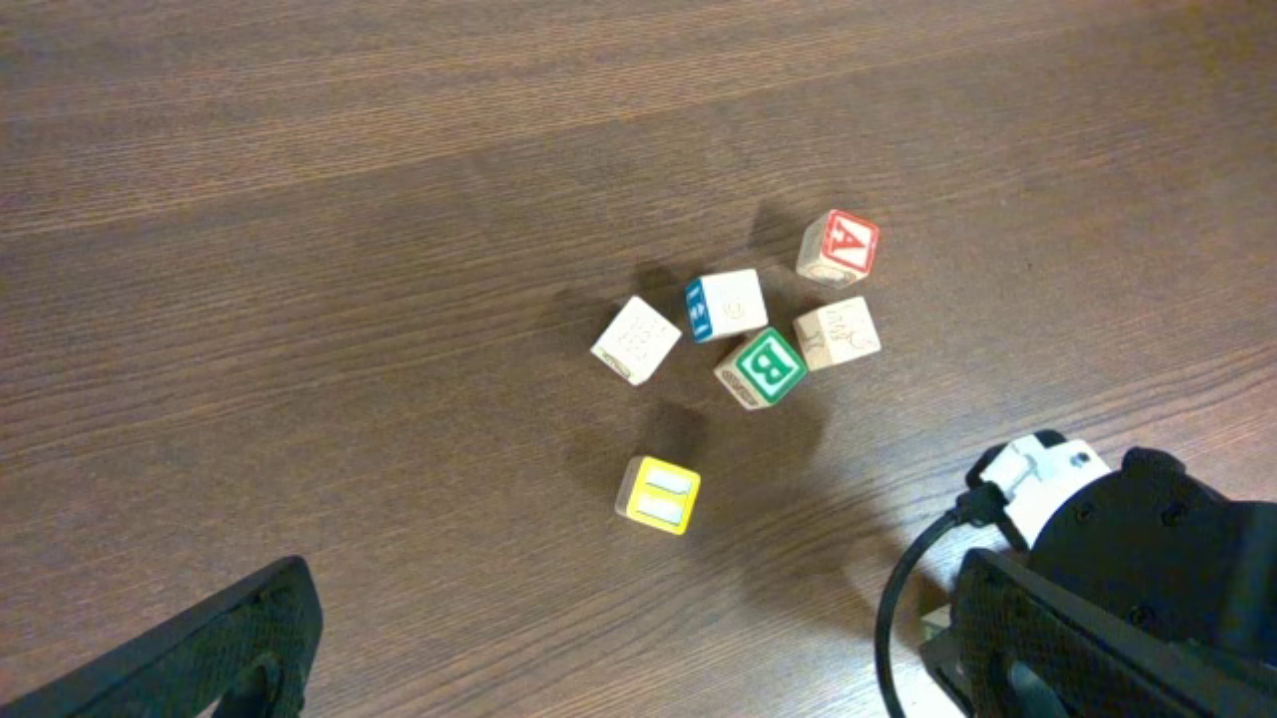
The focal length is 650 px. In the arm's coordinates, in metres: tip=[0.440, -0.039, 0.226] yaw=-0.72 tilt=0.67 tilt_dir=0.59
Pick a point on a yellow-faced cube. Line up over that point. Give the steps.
Yellow-faced cube: at (659, 493)
Where the gripper would land: (543, 515)
Gap right in the image ≈ 0.052 m
Gap up in the image ≈ 0.011 m
Image right, in the arm's axes = (cos(yaw), sin(yaw)) = (cos(-0.72), sin(-0.72)) = (0.752, -0.659)
Image up, in the arm's axes = (-sin(yaw), cos(yaw)) = (0.659, 0.752)
Move = gap right × image right + gap up × image up = 0.052 × (0.752, -0.659) + 0.011 × (0.659, 0.752) = (0.046, -0.026) m
Goal = tip + move = (0.440, -0.039) + (0.046, -0.026) = (0.486, -0.065) m
Distance to move = √(0.046² + (-0.026)²) = 0.053 m
Lined up before the move (within 0.02 m)? 0.053 ≥ 0.02, so no
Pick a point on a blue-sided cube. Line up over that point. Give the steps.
Blue-sided cube: at (729, 306)
Where the gripper would land: (543, 515)
Gap right in the image ≈ 0.088 m
Gap up in the image ≈ 0.105 m
Image right, in the arm's axes = (cos(yaw), sin(yaw)) = (cos(-0.72), sin(-0.72)) = (0.752, -0.659)
Image up, in the arm's axes = (-sin(yaw), cos(yaw)) = (0.659, 0.752)
Move = gap right × image right + gap up × image up = 0.088 × (0.752, -0.659) + 0.105 × (0.659, 0.752) = (0.135, 0.021) m
Goal = tip + move = (0.440, -0.039) + (0.135, 0.021) = (0.575, -0.018) m
Distance to move = √(0.135² + 0.021²) = 0.137 m
Lined up before the move (within 0.02 m)? 0.137 ≥ 0.02, so no
